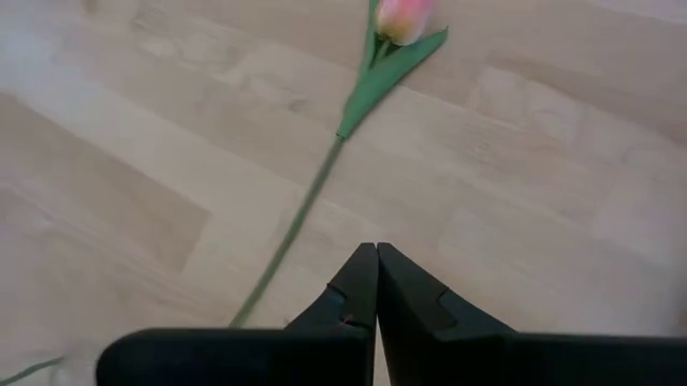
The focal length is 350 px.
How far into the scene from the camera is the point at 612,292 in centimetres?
18.4

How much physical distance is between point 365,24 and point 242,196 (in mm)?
158

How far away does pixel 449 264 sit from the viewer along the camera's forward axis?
20.6 cm

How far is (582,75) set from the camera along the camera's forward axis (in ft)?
0.701

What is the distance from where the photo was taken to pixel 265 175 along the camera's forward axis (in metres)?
0.249

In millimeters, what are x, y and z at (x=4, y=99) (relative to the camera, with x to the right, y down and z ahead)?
(-333, -94, 336)

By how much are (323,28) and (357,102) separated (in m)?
0.077

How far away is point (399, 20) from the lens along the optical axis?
218mm

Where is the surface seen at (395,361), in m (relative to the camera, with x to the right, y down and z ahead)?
(0.012, 0.039, 0.080)

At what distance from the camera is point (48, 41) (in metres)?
0.341

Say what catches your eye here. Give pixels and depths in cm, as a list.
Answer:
- pink tulip (399, 19): 21.8 cm

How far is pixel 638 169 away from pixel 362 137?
0.163 m

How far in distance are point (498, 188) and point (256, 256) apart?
0.163 m

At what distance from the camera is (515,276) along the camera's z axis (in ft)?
0.644

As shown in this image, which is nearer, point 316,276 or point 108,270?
point 316,276

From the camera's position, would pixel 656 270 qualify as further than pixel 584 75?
No

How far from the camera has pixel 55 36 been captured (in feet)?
1.115

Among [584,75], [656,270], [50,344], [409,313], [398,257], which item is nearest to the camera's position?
[409,313]
